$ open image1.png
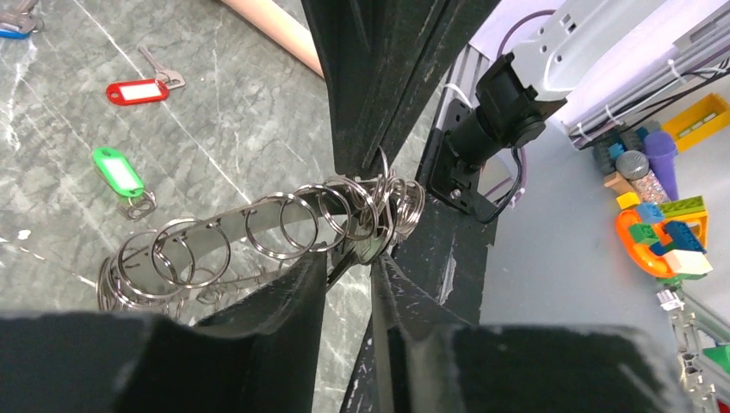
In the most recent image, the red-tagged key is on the left.
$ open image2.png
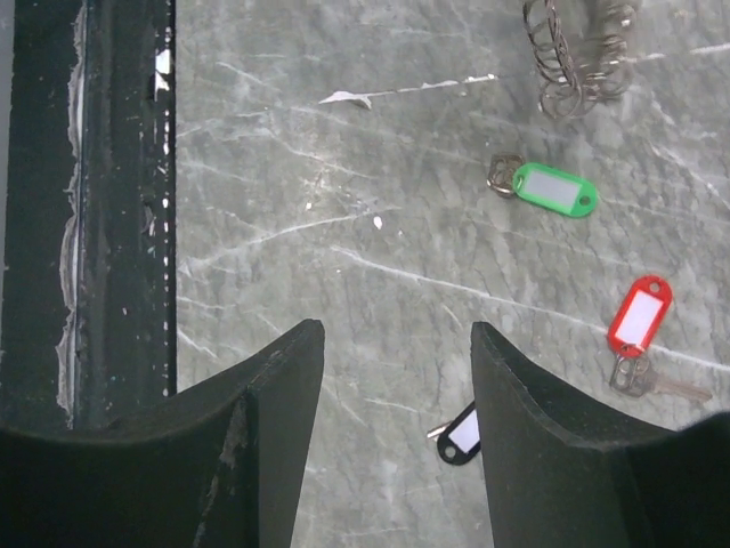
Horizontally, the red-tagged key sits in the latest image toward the right.
